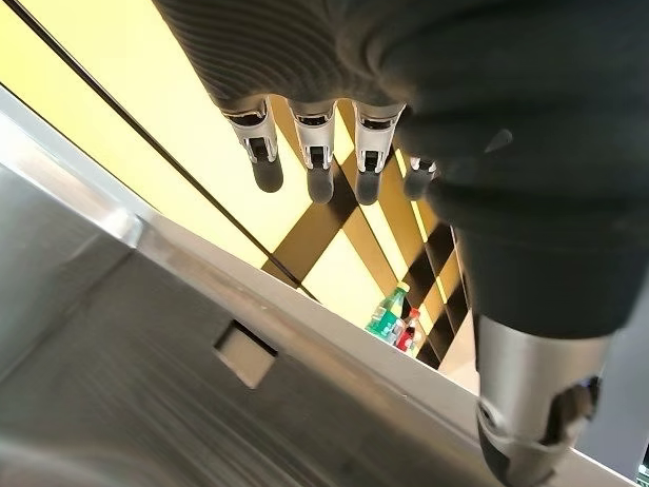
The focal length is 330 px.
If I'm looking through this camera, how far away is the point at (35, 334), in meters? Maybe 0.241 m.
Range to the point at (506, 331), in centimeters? The camera is 6.2 cm from the point at (506, 331).
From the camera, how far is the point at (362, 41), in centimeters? 5.9 cm from the camera.
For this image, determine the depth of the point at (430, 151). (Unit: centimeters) Around 6.1 cm.
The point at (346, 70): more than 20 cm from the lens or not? no
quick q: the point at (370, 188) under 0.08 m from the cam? no
